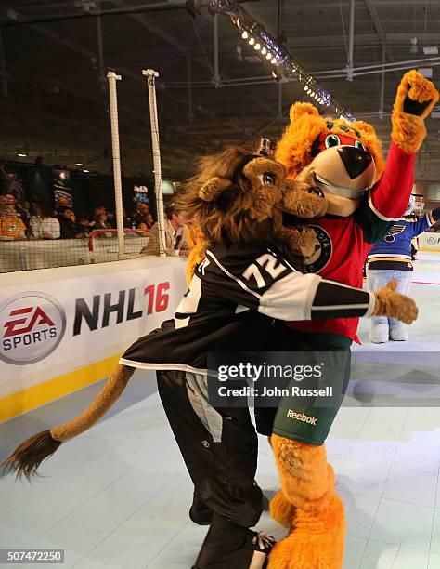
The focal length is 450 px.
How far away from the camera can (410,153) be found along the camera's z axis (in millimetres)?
1239

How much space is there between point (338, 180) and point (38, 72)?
934 cm

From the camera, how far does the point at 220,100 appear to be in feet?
38.1

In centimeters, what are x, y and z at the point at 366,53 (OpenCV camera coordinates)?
(262, -413, 810)

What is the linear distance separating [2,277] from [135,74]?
8014mm

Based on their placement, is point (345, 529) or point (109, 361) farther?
point (109, 361)

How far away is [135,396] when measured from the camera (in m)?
2.77

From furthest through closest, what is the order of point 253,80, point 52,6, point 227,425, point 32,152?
1. point 32,152
2. point 253,80
3. point 52,6
4. point 227,425

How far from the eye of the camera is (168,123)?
13.0 metres

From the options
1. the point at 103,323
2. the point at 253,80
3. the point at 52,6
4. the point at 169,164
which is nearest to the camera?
the point at 103,323

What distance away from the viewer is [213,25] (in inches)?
284

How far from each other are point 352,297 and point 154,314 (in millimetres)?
2455

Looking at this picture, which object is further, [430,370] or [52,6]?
[52,6]

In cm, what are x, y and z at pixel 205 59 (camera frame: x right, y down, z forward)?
(-27, -425, 857)

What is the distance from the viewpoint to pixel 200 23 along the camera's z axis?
23.5ft

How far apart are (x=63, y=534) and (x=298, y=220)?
132 centimetres

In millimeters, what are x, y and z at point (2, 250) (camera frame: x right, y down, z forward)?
(-2535, -395, 5270)

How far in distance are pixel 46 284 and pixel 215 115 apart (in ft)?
36.8

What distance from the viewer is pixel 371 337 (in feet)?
12.8

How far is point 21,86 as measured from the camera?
953 centimetres

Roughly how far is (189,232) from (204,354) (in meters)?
0.65

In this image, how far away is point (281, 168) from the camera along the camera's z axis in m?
1.24

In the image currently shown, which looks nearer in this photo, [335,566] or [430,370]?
[335,566]
